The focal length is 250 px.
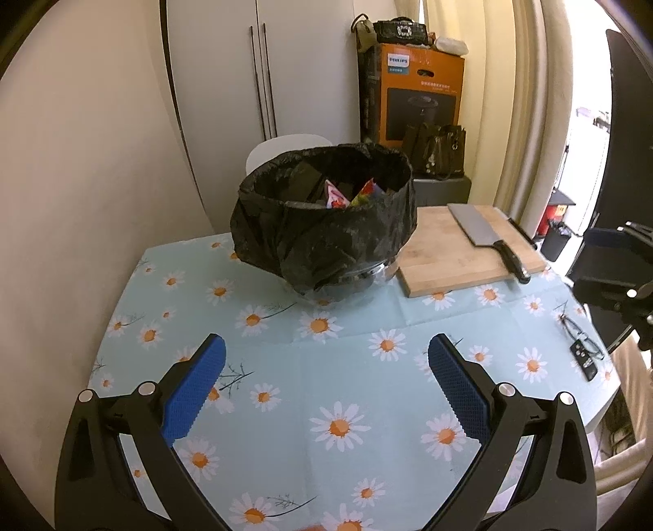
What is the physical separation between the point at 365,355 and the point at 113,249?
0.604 meters

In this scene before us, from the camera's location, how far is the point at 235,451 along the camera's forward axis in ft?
0.753

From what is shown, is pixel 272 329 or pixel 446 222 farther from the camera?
pixel 446 222

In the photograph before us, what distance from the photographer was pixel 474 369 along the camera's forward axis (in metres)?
0.075

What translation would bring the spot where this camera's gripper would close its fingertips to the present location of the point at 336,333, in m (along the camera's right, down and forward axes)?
(0.016, 0.062, 0.225)

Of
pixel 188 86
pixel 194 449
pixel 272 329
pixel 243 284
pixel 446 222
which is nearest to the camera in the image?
pixel 194 449

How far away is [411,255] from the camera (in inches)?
17.51

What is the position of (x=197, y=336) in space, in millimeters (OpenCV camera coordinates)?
(-207, 114, 358)

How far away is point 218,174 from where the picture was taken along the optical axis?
1.324m

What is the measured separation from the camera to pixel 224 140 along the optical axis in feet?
3.927

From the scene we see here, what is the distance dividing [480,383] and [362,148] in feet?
1.321

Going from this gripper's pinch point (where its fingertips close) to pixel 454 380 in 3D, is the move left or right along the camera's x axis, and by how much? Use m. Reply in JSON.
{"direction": "right", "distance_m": 0.050}

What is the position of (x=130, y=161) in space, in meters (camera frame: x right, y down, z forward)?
(-0.563, -0.301, 0.516)

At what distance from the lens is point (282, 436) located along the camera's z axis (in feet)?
0.812

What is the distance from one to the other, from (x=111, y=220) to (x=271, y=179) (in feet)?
1.441

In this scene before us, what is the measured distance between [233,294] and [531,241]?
671mm

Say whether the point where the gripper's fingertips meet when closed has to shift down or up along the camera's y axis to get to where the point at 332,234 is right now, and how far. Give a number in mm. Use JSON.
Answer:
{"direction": "up", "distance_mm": 68}

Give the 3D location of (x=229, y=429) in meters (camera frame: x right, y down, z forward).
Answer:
(-0.121, 0.206, 0.250)

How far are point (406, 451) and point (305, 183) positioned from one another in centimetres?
45.5

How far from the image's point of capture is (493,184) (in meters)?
0.865

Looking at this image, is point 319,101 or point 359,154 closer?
point 359,154

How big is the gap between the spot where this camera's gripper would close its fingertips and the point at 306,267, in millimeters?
170

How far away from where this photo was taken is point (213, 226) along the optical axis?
1545mm

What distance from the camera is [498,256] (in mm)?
426

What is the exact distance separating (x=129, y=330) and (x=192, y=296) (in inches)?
6.14

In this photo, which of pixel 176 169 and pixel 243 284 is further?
pixel 176 169

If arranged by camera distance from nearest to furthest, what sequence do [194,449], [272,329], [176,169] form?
[194,449] < [272,329] < [176,169]
